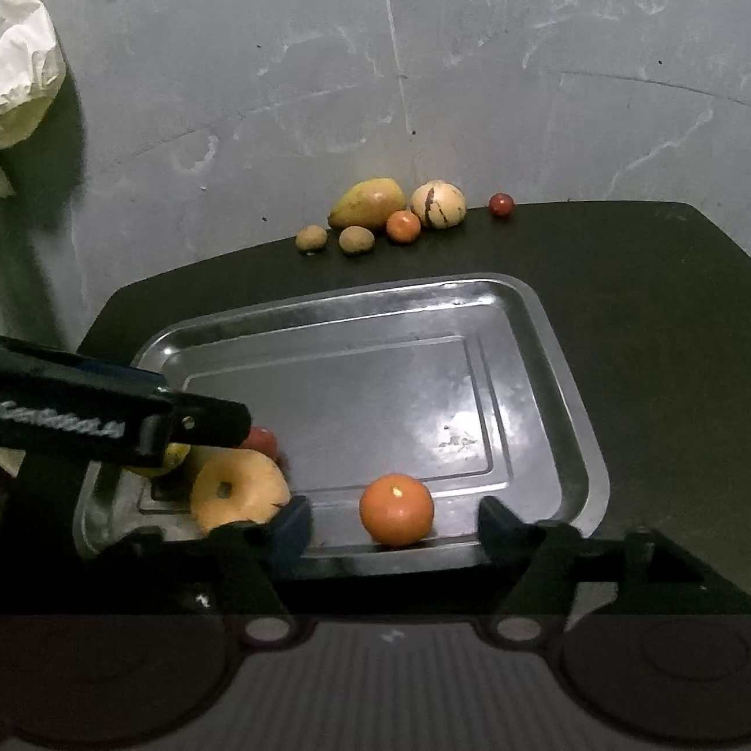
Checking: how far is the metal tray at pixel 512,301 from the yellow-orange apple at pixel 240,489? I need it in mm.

approx. 199mm

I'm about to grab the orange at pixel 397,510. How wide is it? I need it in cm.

approx. 3.0cm

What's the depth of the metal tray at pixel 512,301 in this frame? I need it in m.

approx. 0.269m

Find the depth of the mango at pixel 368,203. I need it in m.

approx. 0.338m

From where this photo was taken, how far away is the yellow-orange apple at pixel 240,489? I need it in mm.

approx. 169mm

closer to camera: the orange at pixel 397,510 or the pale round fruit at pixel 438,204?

the orange

